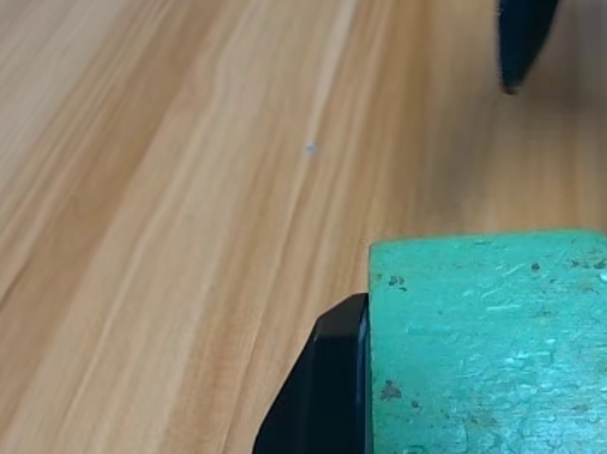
Operator: Which is nearer to us in this shot, pixel (x=600, y=389) or pixel (x=105, y=95)?
Robot: pixel (x=600, y=389)
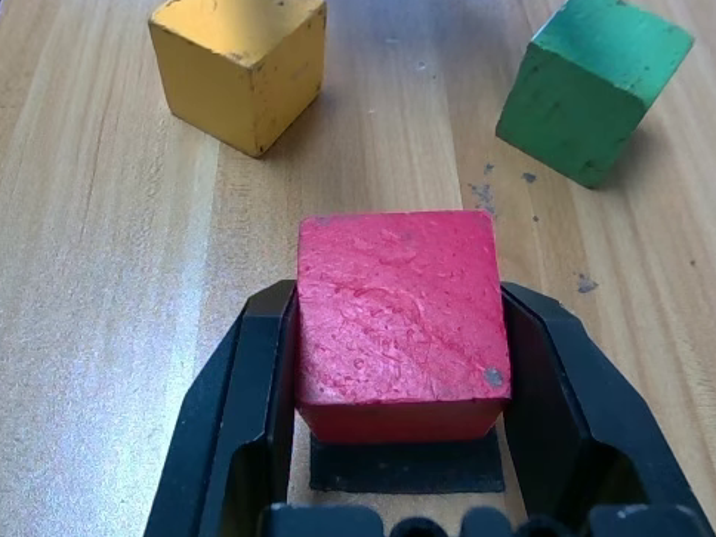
Operator: Which is nearer to us in this shot, pixel (x=280, y=417) or pixel (x=111, y=79)?
Robot: pixel (x=280, y=417)
